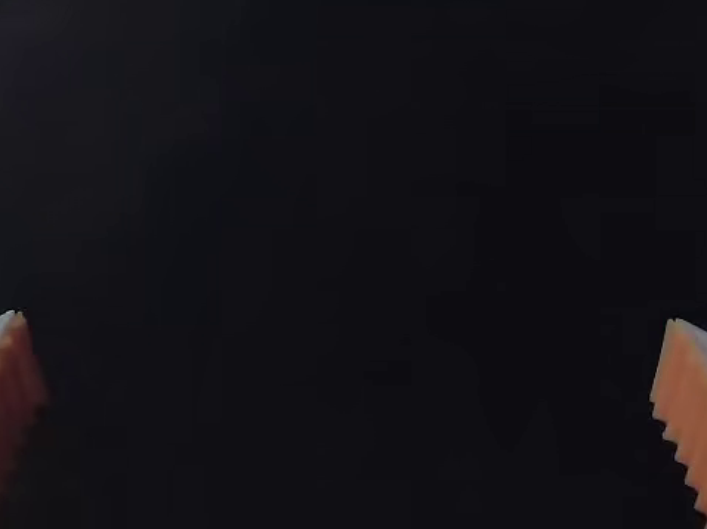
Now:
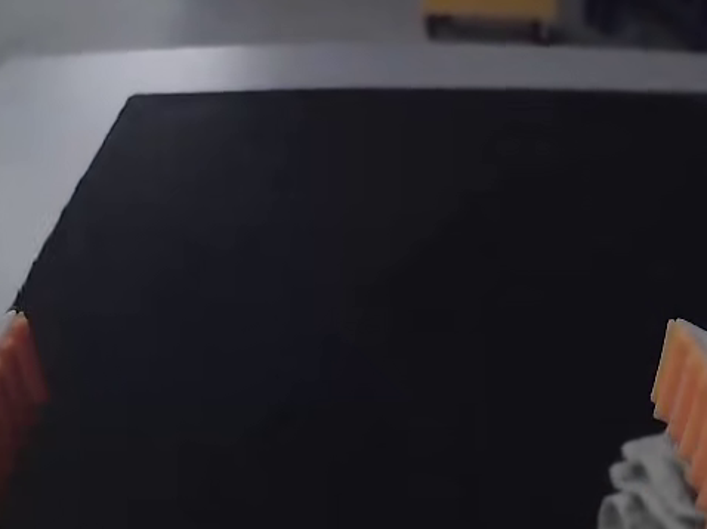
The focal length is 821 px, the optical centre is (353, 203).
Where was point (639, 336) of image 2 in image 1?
[611, 367]
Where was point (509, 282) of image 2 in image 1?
[444, 291]
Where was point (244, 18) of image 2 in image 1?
out of view
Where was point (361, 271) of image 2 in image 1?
[257, 294]
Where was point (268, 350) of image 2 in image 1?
[166, 456]
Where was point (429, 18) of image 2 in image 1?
out of view
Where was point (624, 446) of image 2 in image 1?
out of view
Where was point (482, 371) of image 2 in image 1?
[427, 457]
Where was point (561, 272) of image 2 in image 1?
[506, 263]
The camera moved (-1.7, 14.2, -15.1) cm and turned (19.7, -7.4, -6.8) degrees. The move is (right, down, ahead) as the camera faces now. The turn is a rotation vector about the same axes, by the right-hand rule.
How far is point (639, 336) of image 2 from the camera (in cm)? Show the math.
Match in image 1: (611, 367)
Lens distortion: too large to triangulate
Estimated depth ~ 46.7 cm
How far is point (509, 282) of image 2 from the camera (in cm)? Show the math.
Match in image 1: (444, 291)
Lens distortion: small
With the camera's turn undone = (444, 291) rotated by (-19.7, 7.4, 6.8) degrees = (539, 625)
Shift in y = 625 - 282 = 343 px
Pixels from centre = 625 - 203 = 422 px
Depth = (focal length * move down - pixels from centre * move ahead) / shift = (821 * 14.2 - 422 * (-15.1)) / 343 = (11658.2 - (-6372.2)) / 343 = 18030.4 / 343 = 52.6 cm
